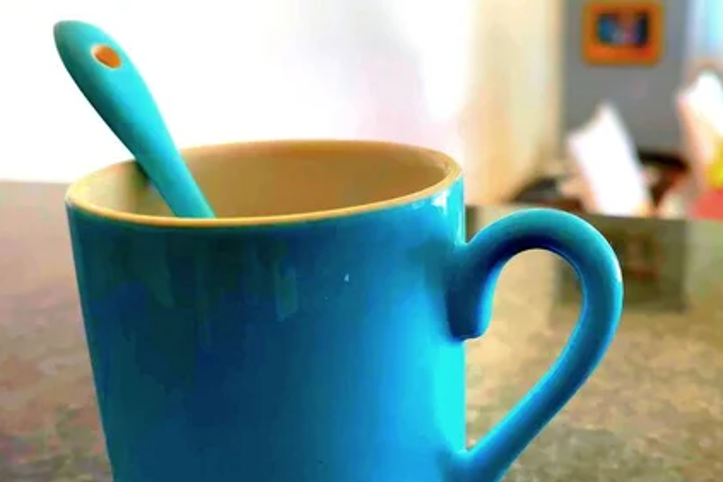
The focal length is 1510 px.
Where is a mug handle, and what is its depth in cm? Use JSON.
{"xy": [573, 356], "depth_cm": 31.0}
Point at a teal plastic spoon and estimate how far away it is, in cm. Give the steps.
Location: (129, 113)
Edge pixels: (65, 21), (200, 217)
Span in pixels = sqrt((200 - 65)^2 + (217 - 21)^2) = 238 px
True span: about 5.3 cm
Depth = focal length * true span / span in pixels = 1510 * 5.3 / 238 = 33.6 cm
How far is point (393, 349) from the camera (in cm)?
30.4
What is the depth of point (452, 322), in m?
0.315
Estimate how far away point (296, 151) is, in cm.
36.3
